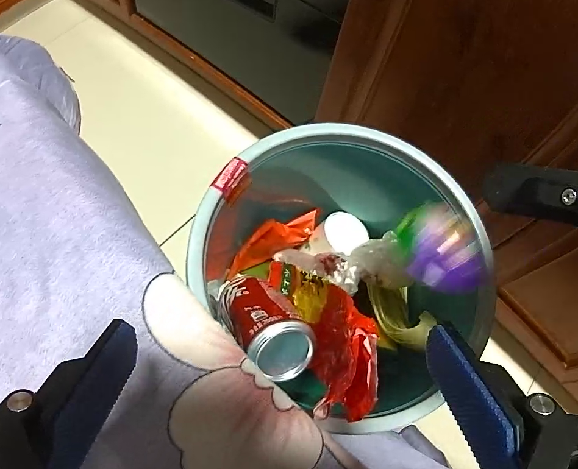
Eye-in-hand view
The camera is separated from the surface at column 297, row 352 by 0.268 m.
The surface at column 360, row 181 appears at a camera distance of 0.352 m.
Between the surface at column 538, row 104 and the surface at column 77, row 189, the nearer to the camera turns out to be the surface at column 77, row 189.
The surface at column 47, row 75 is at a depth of 0.342 m.
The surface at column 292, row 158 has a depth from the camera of 0.304 m.
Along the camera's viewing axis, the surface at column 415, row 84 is 0.436 m out.
